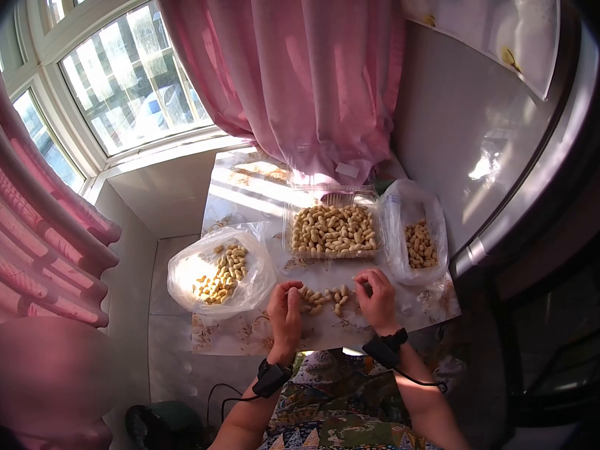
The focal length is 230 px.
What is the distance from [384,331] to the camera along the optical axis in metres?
0.370

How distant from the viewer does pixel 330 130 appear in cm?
61.9

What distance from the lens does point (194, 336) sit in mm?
414

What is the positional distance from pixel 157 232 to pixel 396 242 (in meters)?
1.186

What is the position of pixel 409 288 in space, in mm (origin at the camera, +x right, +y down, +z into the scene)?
(241, 141, 453)

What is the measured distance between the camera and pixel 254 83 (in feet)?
1.675

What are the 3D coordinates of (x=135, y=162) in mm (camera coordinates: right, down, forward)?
(-687, -259, 756)

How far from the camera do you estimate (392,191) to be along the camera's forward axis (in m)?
0.495

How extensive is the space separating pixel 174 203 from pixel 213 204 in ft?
1.542

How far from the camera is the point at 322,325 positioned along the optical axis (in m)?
0.420

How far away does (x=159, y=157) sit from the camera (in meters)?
0.765

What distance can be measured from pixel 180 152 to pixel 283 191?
48.2 cm

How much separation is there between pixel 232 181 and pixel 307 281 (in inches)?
14.54

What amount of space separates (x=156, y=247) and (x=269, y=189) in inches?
36.20

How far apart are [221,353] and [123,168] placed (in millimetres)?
859

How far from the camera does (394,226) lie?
46.2 cm

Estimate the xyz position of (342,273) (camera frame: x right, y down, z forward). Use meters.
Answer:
(0.093, 0.105, 0.481)

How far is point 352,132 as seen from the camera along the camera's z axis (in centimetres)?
61.7
